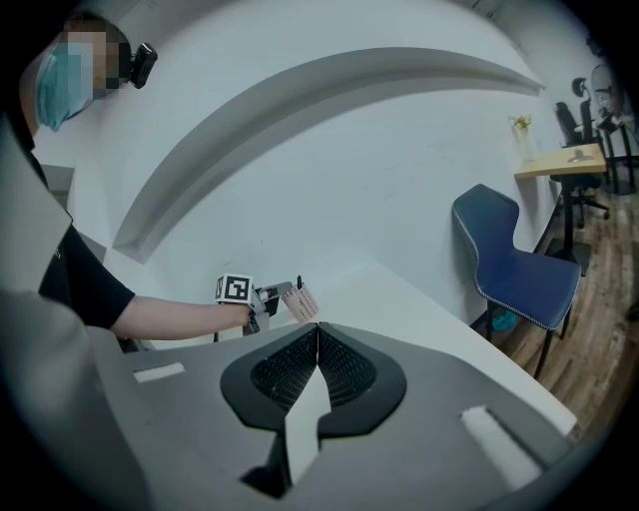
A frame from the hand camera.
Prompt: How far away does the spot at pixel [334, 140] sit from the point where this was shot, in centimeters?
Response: It's 47.9 centimeters away.

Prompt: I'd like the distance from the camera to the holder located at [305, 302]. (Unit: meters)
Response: I'd estimate 0.438 meters.

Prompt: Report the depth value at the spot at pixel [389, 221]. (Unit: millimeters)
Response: About 528 millimeters.

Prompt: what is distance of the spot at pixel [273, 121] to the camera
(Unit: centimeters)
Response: Looks like 46.2 centimeters.

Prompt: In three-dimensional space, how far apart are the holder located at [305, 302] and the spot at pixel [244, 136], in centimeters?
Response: My estimate is 66.0 centimeters.

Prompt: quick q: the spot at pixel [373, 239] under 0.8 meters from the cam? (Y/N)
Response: Y

